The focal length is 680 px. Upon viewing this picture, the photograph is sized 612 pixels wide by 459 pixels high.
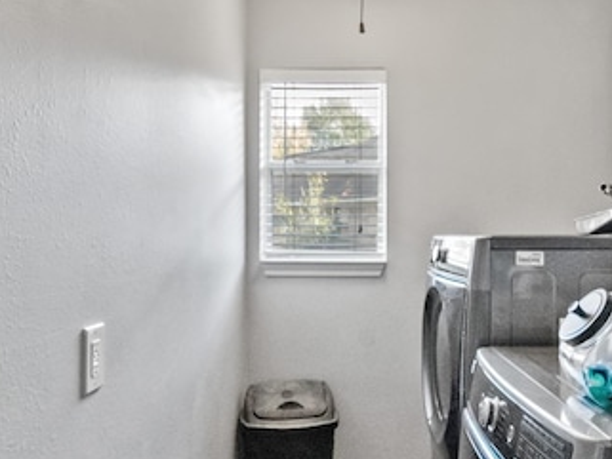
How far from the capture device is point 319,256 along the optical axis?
3201 mm

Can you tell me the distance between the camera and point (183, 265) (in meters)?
2.03

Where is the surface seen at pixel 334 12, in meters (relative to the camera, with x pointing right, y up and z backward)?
(0.14, 1.02, -3.23)

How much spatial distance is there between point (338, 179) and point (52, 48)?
2.16 m

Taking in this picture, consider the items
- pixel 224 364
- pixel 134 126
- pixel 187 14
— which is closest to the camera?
pixel 134 126

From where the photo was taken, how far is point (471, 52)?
3186mm

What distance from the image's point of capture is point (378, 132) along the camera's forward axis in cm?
322

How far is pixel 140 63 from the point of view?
5.35 feet

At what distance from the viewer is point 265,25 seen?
326cm

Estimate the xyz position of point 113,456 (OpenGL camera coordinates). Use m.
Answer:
(-0.40, -0.47, -1.43)

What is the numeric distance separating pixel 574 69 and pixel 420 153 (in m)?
0.82

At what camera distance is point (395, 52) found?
3.21m

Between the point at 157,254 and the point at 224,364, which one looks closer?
the point at 157,254

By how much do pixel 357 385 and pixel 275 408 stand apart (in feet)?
1.44

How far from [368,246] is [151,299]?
1.66 m

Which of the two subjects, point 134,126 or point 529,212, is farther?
point 529,212

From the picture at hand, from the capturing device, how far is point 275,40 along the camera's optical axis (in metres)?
3.25

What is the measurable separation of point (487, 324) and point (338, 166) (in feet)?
4.64

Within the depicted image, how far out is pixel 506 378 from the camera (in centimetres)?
154

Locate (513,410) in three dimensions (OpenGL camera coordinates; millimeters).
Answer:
(429, -373, -1376)

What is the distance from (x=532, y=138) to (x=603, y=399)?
2100 mm

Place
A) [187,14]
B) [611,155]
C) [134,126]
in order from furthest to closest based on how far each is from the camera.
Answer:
[611,155], [187,14], [134,126]
